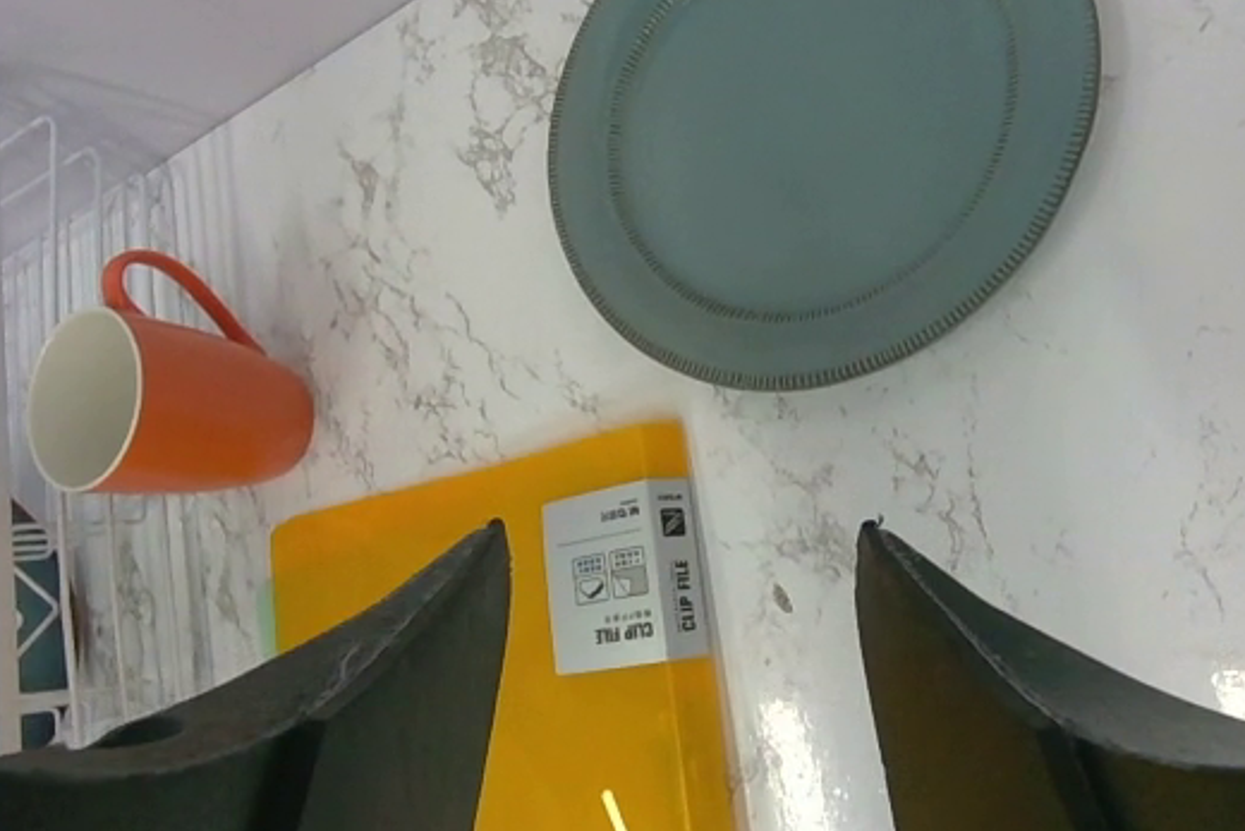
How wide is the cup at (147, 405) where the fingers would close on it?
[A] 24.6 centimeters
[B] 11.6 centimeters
B
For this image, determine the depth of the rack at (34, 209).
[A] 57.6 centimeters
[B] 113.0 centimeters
A
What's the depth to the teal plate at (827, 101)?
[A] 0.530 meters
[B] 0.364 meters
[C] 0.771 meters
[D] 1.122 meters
B
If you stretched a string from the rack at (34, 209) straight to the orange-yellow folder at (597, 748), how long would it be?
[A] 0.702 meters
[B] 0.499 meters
B
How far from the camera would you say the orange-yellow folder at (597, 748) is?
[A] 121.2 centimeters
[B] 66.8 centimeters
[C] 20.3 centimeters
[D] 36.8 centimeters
D
